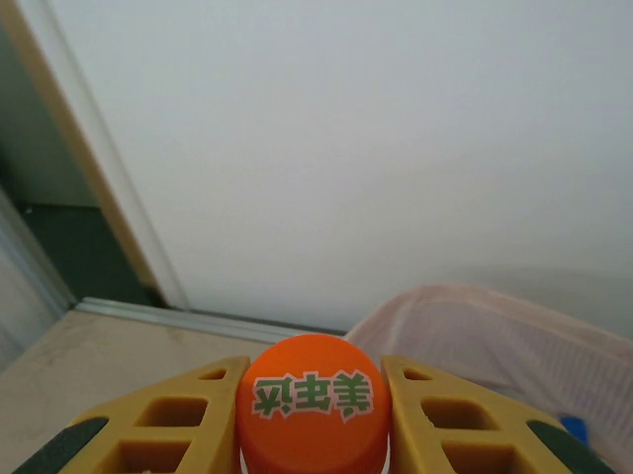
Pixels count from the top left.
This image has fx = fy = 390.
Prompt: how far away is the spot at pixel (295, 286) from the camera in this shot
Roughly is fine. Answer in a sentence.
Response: The distance between the camera and the spot at pixel (295, 286) comes out to 774mm.

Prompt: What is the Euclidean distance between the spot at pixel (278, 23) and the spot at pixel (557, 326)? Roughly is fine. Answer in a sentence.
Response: The spot at pixel (557, 326) lies at a distance from the spot at pixel (278, 23) of about 456mm.

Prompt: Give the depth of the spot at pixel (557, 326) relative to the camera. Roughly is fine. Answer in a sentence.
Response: The z-distance from the camera to the spot at pixel (557, 326) is 312mm.

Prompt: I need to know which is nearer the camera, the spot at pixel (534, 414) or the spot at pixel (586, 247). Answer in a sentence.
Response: Comparing how far the spot at pixel (534, 414) and the spot at pixel (586, 247) are from the camera, the nearer is the spot at pixel (534, 414).

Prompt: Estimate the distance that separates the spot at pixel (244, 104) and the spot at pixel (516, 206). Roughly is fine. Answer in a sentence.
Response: As the crow flies, the spot at pixel (244, 104) to the spot at pixel (516, 206) is 411mm.

